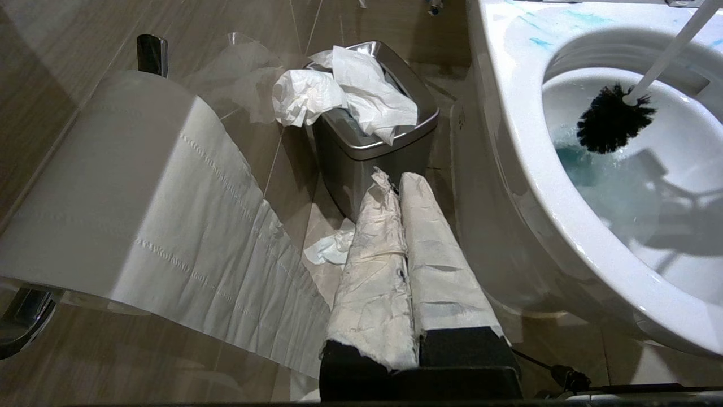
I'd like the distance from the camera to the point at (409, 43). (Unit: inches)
40.3 in
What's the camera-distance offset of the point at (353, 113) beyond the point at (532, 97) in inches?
6.4 in
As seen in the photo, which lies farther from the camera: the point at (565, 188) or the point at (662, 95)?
The point at (662, 95)
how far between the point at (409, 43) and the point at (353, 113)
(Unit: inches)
21.1 in
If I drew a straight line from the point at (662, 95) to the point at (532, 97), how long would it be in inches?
10.4 in
